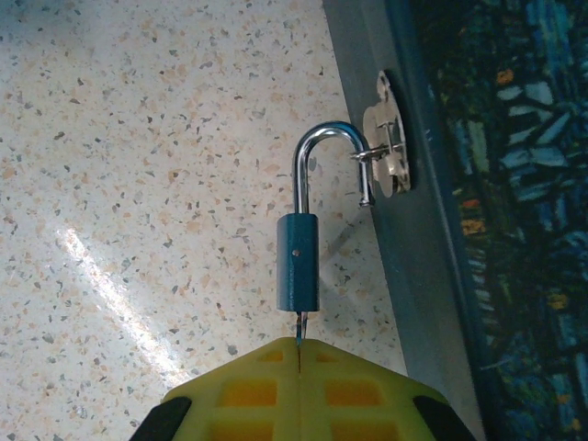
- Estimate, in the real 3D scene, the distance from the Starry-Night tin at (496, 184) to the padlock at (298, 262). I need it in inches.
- Close to 1.9 inches.
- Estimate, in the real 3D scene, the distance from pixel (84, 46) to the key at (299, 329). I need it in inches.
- Close to 5.2 inches.
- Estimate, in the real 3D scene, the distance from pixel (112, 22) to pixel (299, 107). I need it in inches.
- Close to 3.1 inches.
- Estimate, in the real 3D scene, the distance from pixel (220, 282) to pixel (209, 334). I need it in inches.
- Close to 0.8 inches.
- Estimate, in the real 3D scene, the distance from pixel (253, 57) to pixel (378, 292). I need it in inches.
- Close to 3.9 inches.
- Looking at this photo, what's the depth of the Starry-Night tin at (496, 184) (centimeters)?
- Looks like 5.6 centimeters.
